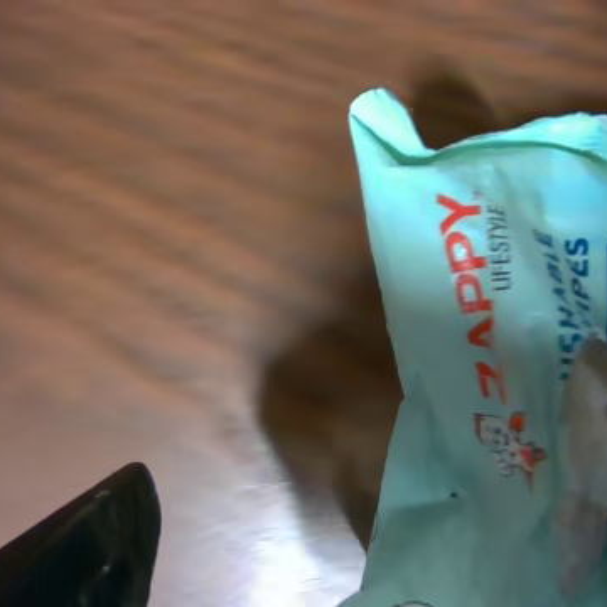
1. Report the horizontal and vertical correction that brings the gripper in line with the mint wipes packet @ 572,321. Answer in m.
Right 0.034 m / up 0.028 m
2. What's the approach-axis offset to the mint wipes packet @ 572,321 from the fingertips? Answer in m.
0.014 m
